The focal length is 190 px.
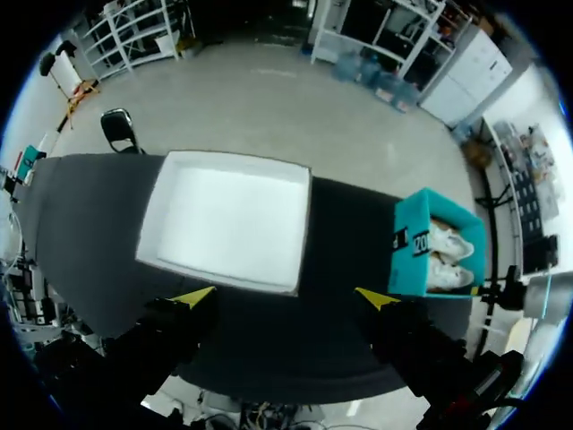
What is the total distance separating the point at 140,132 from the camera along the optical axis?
1335mm

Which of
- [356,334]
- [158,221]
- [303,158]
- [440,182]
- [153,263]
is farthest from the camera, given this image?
[440,182]

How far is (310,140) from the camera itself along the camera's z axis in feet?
4.890

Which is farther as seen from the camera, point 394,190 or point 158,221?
point 394,190

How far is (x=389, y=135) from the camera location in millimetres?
1643

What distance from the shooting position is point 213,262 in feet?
1.450

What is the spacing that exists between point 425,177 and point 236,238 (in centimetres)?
201.9

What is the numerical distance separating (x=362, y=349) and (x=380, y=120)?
209.2 cm

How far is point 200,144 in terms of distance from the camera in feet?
4.480

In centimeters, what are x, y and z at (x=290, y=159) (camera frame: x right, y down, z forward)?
(2.2, -47.9, 142.2)

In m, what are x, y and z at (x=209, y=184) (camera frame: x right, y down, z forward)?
(-0.217, -0.100, 0.485)

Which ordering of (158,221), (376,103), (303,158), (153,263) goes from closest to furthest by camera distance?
(153,263) < (158,221) < (303,158) < (376,103)

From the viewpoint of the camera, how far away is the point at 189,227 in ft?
1.484

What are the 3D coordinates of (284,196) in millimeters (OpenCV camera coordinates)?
(-9, -64, 505)

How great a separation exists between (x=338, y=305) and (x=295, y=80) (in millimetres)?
2190

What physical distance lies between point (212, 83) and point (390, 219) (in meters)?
2.174

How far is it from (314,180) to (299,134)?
1.138m

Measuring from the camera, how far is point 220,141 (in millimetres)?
1395

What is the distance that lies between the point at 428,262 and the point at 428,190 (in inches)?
7.65

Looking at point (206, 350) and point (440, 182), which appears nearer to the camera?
point (206, 350)

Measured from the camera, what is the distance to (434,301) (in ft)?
1.602

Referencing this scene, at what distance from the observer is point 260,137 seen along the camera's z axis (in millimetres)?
1443
